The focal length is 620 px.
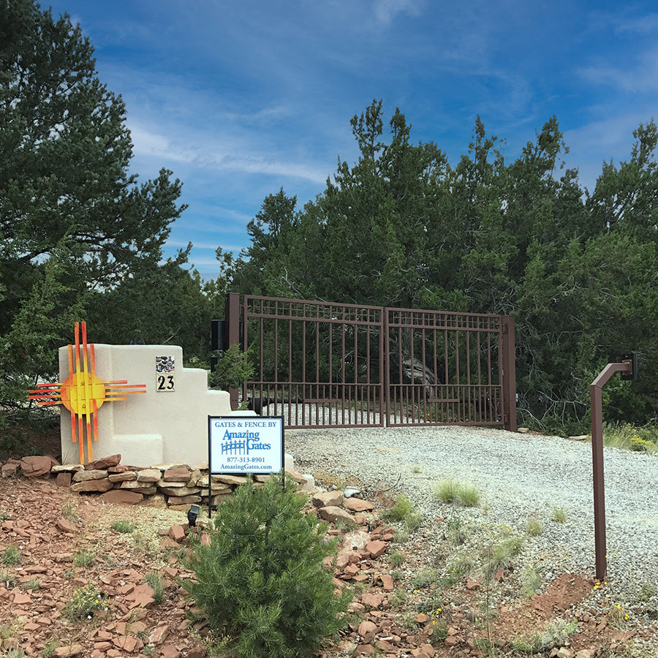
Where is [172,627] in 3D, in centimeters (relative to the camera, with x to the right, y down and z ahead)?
(-106, 203, 424)

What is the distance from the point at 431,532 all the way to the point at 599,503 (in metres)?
1.72

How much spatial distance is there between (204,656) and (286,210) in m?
24.3

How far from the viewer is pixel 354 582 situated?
509 cm

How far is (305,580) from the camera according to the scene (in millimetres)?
3658

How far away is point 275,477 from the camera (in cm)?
430

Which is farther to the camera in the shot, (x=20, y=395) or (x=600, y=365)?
(x=600, y=365)

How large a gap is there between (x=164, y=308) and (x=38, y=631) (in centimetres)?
861

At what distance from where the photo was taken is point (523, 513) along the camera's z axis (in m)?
6.01

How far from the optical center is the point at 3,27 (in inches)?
410

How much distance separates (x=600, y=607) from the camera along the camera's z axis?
4.25 m

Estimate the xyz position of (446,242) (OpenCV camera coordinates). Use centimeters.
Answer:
(318, -235, 1686)

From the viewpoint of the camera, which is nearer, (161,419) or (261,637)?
(261,637)

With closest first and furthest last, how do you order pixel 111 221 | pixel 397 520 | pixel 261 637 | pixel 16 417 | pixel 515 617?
pixel 261 637, pixel 515 617, pixel 397 520, pixel 16 417, pixel 111 221

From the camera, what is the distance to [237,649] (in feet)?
11.7

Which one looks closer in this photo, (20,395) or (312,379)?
(20,395)

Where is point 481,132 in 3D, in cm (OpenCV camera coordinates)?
(428, -551, 1748)

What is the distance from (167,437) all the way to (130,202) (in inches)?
179

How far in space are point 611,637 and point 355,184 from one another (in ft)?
45.2

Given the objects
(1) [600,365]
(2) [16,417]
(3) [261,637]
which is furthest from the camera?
(1) [600,365]

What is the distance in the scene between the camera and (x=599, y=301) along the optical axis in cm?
1459

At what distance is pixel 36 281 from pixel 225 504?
19.0ft

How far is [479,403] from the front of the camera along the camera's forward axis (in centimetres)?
1334
